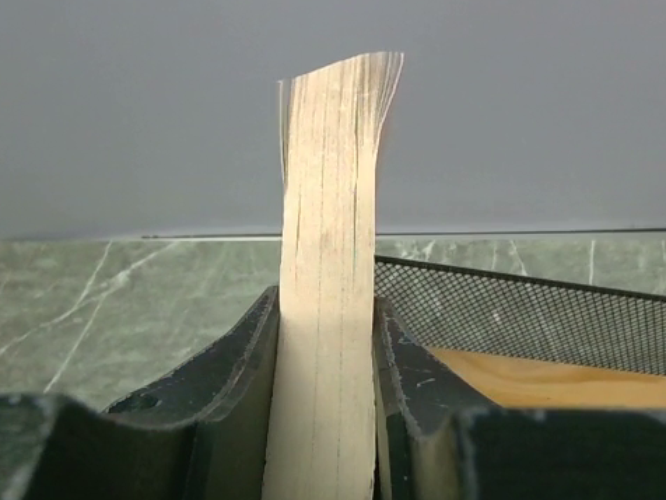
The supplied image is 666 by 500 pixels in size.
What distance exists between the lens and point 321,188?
145 mm

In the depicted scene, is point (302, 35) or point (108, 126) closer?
point (302, 35)

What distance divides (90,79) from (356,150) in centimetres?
31.7

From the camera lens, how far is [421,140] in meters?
0.470

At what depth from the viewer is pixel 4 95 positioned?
0.401 m

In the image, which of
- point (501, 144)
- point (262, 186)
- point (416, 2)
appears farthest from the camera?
point (262, 186)

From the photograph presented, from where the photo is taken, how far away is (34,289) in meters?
0.536

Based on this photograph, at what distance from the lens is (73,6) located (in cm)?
34.2

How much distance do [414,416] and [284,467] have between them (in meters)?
0.053

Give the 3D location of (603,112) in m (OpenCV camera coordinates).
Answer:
(0.227, -0.115, 0.445)

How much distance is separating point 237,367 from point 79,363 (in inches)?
18.20

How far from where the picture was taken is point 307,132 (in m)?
0.152

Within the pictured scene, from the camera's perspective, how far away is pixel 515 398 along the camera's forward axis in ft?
1.049

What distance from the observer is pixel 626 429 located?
0.107 feet

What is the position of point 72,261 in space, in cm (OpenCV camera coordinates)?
(-25.9, 1.1, 55.3)

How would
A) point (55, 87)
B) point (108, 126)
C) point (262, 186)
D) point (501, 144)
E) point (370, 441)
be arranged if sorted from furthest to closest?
point (262, 186) > point (501, 144) > point (108, 126) > point (55, 87) > point (370, 441)

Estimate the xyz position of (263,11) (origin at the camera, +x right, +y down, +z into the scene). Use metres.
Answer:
(-0.045, -0.154, 0.354)

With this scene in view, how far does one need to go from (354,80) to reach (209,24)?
0.792 feet

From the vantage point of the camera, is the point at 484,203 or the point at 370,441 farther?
the point at 484,203

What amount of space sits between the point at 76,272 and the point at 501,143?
0.423 m

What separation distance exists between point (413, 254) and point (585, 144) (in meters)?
0.195

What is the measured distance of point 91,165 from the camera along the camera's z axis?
0.476 m

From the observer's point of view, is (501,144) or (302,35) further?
(501,144)
